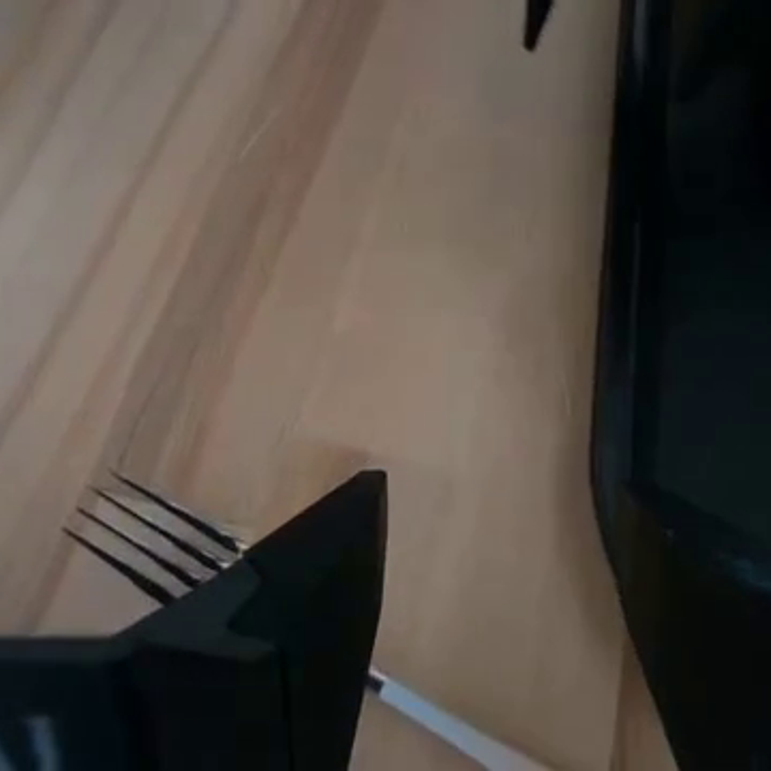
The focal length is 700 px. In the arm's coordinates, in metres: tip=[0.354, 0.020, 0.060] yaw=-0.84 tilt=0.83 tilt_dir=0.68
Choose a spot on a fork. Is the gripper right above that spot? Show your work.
Fork: pixel (405, 697)
Where the gripper would land: (474, 599)
Gap right in the image ~ -0.017 m
Gap up in the image ~ -0.022 m
Image right, in the arm's axes = (cos(yaw), sin(yaw)) = (cos(-0.84), sin(-0.84)) = (0.667, -0.745)
Image up, in the arm's axes = (-sin(yaw), cos(yaw)) = (0.745, 0.667)
Move = gap right * image right + gap up * image up = -0.017 * (0.667, -0.745) + (-0.022) * (0.745, 0.667) = (-0.028, -0.002) m
Target = tip + move = (0.354, 0.020) + (-0.028, -0.002) = (0.326, 0.018) m
Length of the move = sqrt((-0.028)**2 + (-0.002)**2) = 0.028 m
Lined up (within 0.02 m)? 0.028 >= 0.02, so no
